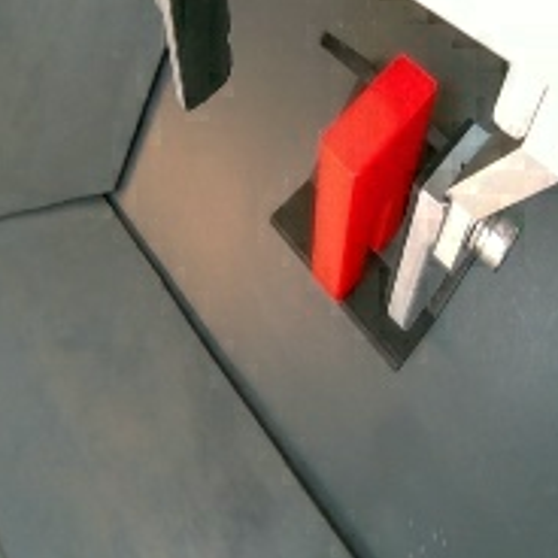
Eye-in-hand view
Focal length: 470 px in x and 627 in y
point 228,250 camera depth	410 millimeters
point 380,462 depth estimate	355 millimeters
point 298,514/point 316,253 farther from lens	point 298,514
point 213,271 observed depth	421 millimeters
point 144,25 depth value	409 millimeters
